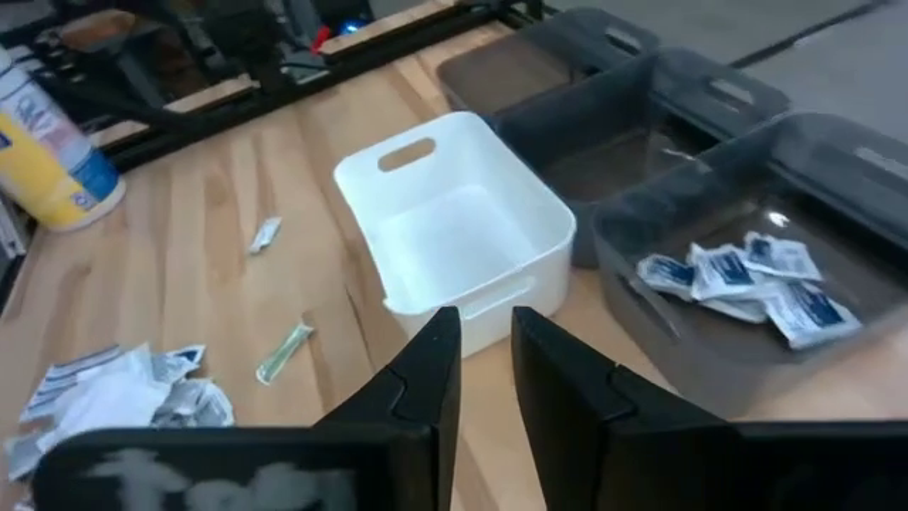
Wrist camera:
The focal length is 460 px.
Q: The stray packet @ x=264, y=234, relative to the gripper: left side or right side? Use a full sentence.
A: Horizontally, the stray packet @ x=264, y=234 is offset from the gripper to the left.
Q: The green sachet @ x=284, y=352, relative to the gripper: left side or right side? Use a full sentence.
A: Horizontally, the green sachet @ x=284, y=352 is offset from the gripper to the left.
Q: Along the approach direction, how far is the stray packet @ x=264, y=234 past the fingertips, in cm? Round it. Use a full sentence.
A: Moving straight along its axis, the tool tip reaches the level of the stray packet @ x=264, y=234 after 37 centimetres.
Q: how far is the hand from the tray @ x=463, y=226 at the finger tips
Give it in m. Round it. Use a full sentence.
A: The distance from the fingertips to the tray @ x=463, y=226 is 0.33 metres.
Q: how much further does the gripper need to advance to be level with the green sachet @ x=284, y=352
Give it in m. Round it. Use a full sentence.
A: Projected onto the approach axis, the distance from the fingertips to the green sachet @ x=284, y=352 comes to 0.23 metres.
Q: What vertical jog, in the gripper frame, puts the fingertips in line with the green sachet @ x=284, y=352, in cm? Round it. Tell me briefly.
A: The gripper should go 16 centimetres down.
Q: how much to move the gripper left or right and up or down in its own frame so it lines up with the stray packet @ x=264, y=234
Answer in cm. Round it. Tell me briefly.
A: Move 21 centimetres left and 10 centimetres down.
